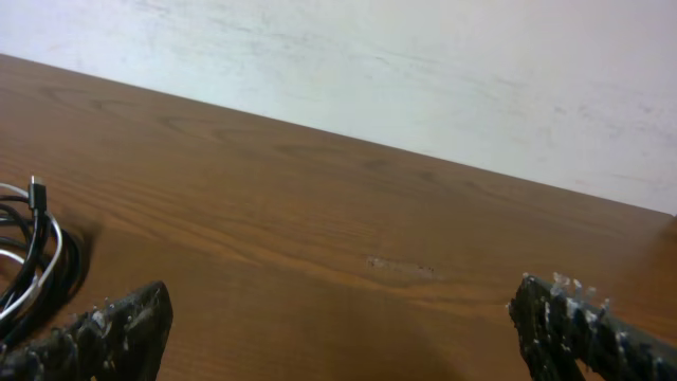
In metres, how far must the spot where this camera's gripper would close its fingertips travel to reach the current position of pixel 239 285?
0.223

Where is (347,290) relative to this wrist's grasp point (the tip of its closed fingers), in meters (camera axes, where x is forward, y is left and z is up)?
(0.219, -0.011, -0.058)

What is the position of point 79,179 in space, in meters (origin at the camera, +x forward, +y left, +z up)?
(0.374, 0.281, 0.011)

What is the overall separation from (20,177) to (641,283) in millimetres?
712

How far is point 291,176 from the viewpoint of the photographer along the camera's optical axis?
1.525 ft

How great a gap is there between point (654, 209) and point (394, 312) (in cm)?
60.3

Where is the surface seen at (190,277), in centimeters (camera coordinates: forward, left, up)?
(29.3, 12.4, -7.6)

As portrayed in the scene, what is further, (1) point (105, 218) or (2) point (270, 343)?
(1) point (105, 218)

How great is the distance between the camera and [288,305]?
0.946ft

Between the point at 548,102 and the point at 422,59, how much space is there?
214mm

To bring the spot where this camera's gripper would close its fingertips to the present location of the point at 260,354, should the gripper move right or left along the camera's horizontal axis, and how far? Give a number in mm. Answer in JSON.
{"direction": "left", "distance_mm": 54}

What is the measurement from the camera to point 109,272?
11.10 inches

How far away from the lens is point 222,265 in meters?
0.311

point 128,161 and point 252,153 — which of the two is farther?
point 252,153

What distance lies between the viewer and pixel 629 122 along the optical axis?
544 mm

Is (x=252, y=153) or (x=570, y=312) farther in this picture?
(x=252, y=153)

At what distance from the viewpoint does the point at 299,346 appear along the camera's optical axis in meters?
0.259

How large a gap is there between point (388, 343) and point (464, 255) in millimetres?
162

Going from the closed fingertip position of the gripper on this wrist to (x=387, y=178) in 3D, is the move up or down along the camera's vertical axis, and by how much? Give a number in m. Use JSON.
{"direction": "up", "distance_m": 0.051}

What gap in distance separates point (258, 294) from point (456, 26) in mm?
469

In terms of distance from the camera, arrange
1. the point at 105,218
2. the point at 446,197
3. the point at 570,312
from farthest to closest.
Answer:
1. the point at 446,197
2. the point at 105,218
3. the point at 570,312

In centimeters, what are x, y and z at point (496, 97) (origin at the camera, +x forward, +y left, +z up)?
(55.4, -26.1, 14.8)

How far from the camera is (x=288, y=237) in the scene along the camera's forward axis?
360 mm

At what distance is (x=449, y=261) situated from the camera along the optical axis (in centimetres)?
37.5

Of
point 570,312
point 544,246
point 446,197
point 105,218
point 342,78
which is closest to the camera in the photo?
point 570,312

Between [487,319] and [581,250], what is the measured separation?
0.225 m

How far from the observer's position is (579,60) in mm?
511
